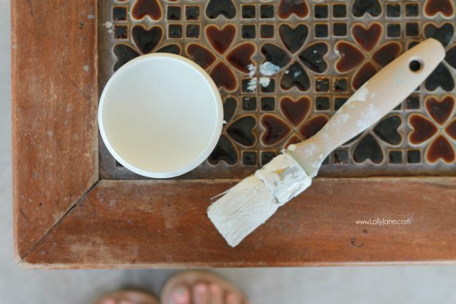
<question>How far away does the paint cup at (x=160, y=115) sit from the point where this was shot?</question>
<answer>45.5 cm.</answer>
<question>What is the distance between the point at (x=413, y=284) and the paint brush at (x=319, y=147), measured point to point?</question>
<answer>Approximately 23.8 cm.</answer>
<question>Need depth of the wooden brush handle at (x=371, y=102) from the camera.</question>
<answer>It's 44.8 cm away.</answer>
<question>what depth is the paint brush at (x=319, y=147) at</question>
<answer>45.3 cm, roughly.</answer>
